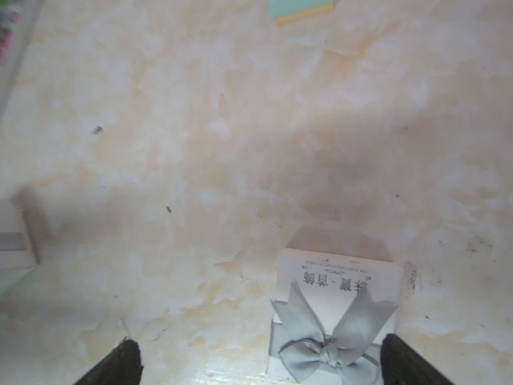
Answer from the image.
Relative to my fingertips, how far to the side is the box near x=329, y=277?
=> Right 4.2 cm.
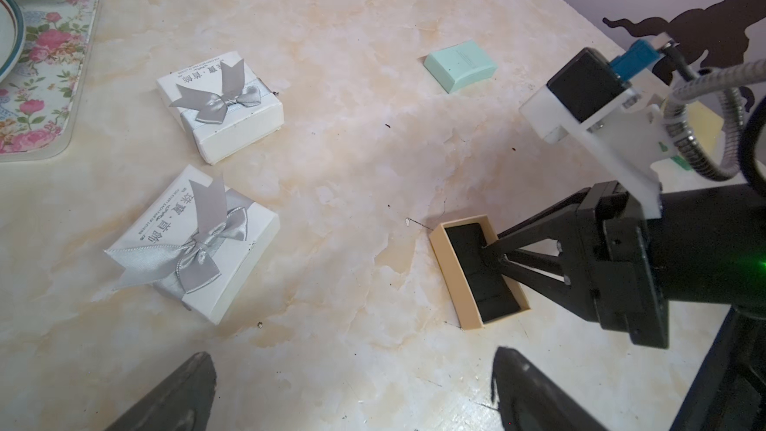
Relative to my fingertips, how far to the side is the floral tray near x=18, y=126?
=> Left 26.3 cm.
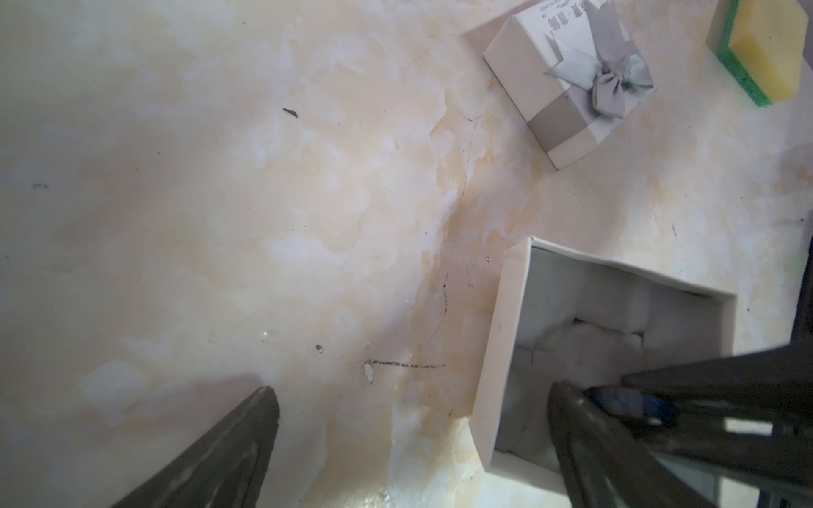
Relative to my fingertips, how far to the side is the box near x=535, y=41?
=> Right 6.1 cm.
